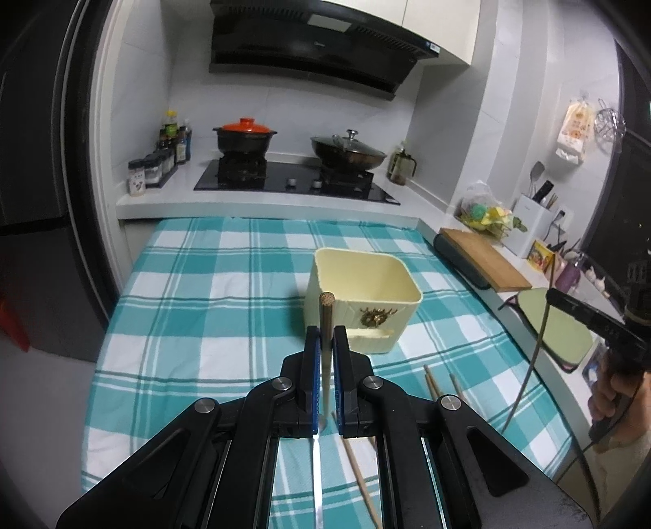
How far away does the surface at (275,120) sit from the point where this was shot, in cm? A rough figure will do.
104 cm.
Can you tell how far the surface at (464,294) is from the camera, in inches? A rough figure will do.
24 in, roughly.
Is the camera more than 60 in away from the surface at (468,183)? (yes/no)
No.
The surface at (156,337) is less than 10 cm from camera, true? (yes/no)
No.
